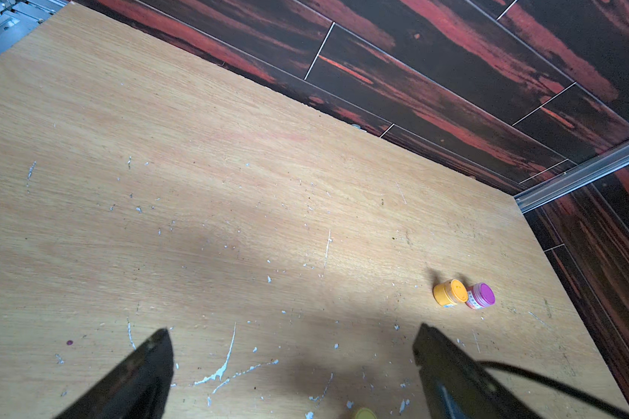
How much space is there between your fingertips and the small pink paint jar near (481, 297) in mm? Answer in JSON.

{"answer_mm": 442}

If we only count the gripper's forward direction, how far is the orange paint jar near (449, 293) from the fingertips in mm? Answer in JSON.

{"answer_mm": 213}

how far left-right is the orange paint jar near (449, 293) relative to the hand
Give it in mm. Answer in JSON. Count right as positive.

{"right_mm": 235}

